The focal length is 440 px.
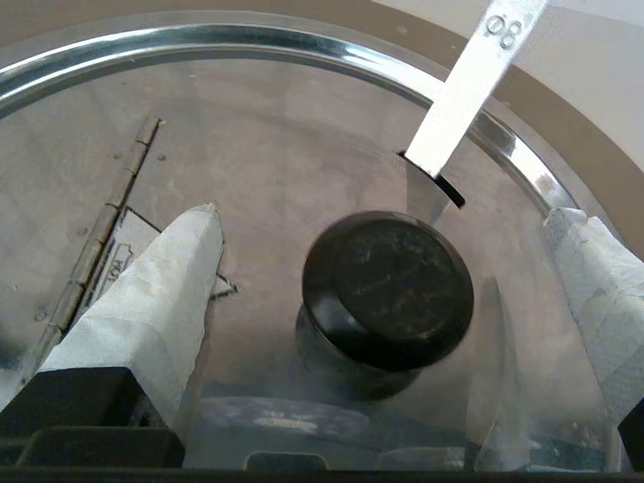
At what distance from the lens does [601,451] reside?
11.3 centimetres

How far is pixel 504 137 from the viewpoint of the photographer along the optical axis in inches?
6.72

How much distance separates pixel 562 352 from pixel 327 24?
0.532 feet

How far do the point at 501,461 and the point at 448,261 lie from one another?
0.06 metres

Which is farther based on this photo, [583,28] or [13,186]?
[583,28]

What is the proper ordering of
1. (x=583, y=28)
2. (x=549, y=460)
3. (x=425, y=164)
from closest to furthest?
(x=549, y=460)
(x=425, y=164)
(x=583, y=28)

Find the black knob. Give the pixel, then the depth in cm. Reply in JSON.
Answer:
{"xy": [388, 288], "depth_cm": 10.5}

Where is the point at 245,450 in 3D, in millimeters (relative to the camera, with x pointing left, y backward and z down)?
(19, -107, 51)

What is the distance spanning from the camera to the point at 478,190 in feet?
0.52

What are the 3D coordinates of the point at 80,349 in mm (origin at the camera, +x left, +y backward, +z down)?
(48, -88, 22)

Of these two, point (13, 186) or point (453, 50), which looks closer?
point (13, 186)

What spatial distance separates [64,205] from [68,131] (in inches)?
1.20

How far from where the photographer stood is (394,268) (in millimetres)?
108

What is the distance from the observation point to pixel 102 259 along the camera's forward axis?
126 mm

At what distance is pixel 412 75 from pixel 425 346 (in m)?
0.13

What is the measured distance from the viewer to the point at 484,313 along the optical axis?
134mm

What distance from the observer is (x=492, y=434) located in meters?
0.12

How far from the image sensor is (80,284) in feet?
0.40
